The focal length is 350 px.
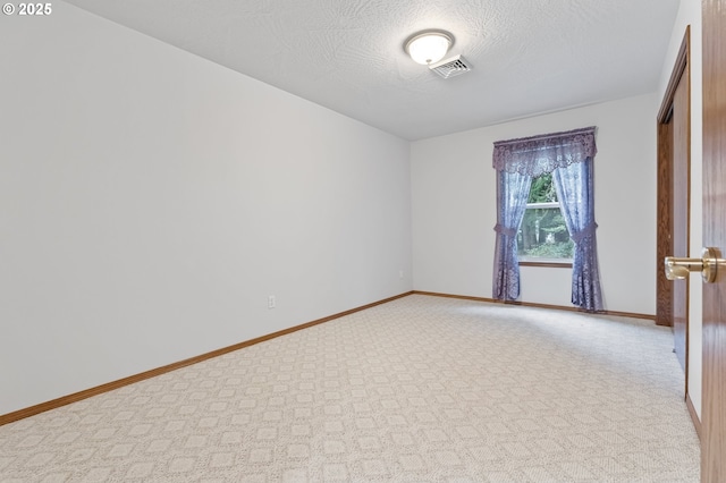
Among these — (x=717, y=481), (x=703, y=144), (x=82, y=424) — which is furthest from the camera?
(x=82, y=424)

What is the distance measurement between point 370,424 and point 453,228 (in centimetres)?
379

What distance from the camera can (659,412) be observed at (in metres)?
1.95

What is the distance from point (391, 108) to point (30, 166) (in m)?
3.30

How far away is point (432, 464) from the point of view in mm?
1558

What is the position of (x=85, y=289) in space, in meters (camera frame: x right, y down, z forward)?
(-1.83, 0.32, 2.28)

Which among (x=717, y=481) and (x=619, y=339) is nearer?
(x=717, y=481)

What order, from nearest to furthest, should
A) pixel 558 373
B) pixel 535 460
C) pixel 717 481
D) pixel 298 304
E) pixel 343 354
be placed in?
pixel 717 481 → pixel 535 460 → pixel 558 373 → pixel 343 354 → pixel 298 304

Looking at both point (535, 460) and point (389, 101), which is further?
point (389, 101)

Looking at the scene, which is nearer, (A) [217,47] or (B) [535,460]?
(B) [535,460]

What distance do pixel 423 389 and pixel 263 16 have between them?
8.95 feet

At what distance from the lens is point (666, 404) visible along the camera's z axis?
203cm

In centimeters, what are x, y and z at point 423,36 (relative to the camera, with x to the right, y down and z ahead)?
(44, -150, 253)

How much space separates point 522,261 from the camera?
4.70 metres

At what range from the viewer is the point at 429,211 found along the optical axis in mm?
5449

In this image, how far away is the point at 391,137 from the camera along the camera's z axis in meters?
5.25

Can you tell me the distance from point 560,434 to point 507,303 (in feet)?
10.4

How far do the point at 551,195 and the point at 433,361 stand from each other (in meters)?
3.00

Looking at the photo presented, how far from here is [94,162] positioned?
232 centimetres

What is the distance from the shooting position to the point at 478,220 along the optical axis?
4977 millimetres

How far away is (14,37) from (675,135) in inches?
180

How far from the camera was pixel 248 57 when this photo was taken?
114 inches

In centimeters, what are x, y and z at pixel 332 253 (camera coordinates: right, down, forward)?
(-36, 14, 419)
